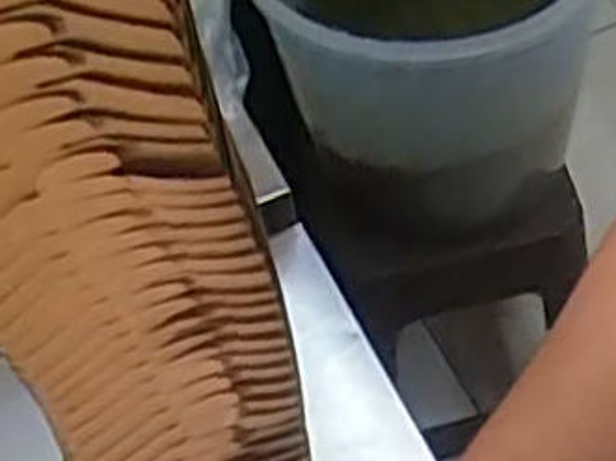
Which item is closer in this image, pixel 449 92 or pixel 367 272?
pixel 449 92

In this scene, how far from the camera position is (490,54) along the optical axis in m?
0.904

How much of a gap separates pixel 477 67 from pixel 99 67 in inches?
24.03

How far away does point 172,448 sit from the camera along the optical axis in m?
0.499

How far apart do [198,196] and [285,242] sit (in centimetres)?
47.4

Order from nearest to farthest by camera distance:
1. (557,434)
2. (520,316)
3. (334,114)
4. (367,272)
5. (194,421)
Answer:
(557,434) → (194,421) → (334,114) → (367,272) → (520,316)

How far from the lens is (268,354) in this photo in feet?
1.589

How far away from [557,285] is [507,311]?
6.4 centimetres

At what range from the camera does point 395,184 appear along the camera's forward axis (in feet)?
3.722

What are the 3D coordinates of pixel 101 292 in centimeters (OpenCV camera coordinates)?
(-7.1, 2.1, 41.6)

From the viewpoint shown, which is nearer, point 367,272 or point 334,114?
point 334,114

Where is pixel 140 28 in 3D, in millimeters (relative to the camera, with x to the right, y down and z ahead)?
(-48, -58, 337)

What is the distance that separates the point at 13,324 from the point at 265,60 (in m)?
0.588

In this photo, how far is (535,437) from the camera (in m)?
0.420

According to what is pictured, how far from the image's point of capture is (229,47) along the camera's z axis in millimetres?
899

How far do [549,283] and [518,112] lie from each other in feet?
1.092

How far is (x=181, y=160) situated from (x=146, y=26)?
56 mm

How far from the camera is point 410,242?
1.176m

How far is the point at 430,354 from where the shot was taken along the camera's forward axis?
1299mm

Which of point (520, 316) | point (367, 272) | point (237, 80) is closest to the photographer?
point (237, 80)

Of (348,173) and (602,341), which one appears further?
(348,173)

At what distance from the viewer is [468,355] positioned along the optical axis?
4.360ft

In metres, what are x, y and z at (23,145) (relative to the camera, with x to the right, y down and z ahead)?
(-0.083, -0.025, 0.349)
